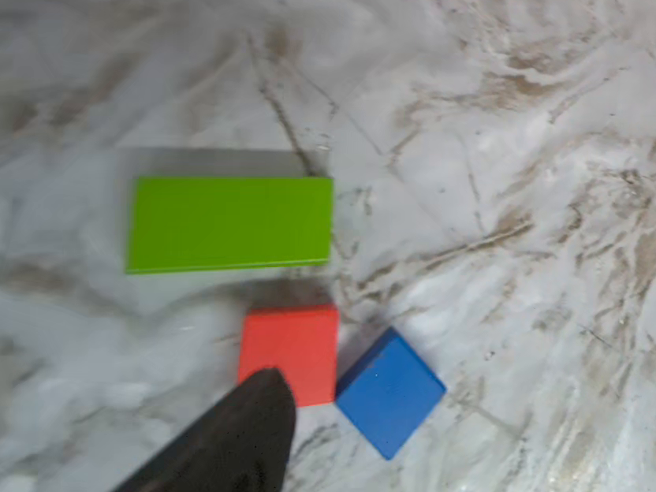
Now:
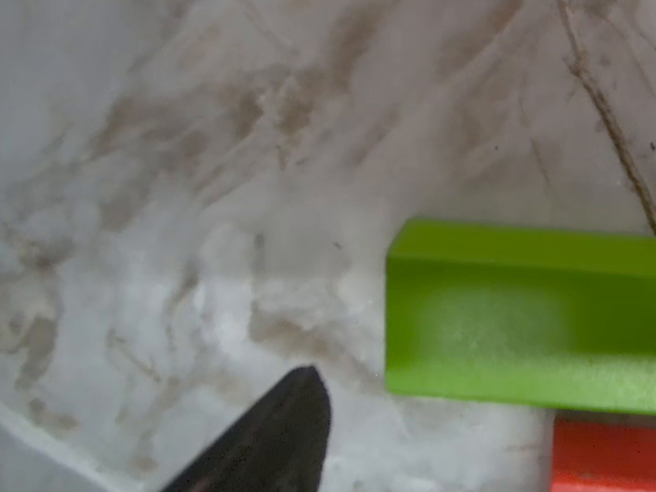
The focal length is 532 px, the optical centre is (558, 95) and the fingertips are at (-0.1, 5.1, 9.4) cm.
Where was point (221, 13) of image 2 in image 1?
[17, 52]
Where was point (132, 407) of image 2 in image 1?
out of view
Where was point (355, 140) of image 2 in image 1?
[111, 130]
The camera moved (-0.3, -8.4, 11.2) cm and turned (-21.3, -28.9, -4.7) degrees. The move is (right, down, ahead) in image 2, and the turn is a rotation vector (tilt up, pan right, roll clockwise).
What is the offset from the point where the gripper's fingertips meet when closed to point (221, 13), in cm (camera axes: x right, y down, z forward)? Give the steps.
Match in image 1: (17, 52)
Lens distortion: small
Corrected for the turn = (17, 52) rotated by (21.3, 28.9, 4.7) degrees = (386, -150)
Shift in x = 386 - 221 = 165 px
Pixels from centre = 386 - 558 = -172 px
Depth = (focal length * move right - pixels from centre * move ahead) / shift = (532 * (-0.3) - (-172) * 11.2) / 165 = (-159.6 - (-1926.4)) / 165 = 1766.8 / 165 = 10.7 cm
Right of the camera = (x - centre x) * depth / focal length = (221 - 558) * 10.7 / 532 = -6.8 cm
Down from the camera = (y - centre y) * depth / focal length = (13 - 95) * 10.7 / 532 = -1.6 cm
From the fingertips = (right, down, depth) - fingertips = (-6.8, -1.6, 10.7) - (-0.1, 5.1, 9.4) = (-6.7, -6.7, 1.3) cm
Between the fingers? no
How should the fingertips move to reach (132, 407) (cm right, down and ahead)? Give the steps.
Match in image 1: out of view, so can't triangulate
Estimated depth ≈ 12.5 cm
Right of the camera ≈ -10.0 cm
Down from the camera ≈ 6.8 cm
From the fingertips = (right, down, depth) - fingertips = (-10.0, 6.8, 12.5) - (-0.1, 5.1, 9.4) = (-9.9, 1.7, 3.1) cm
Between the fingers? no
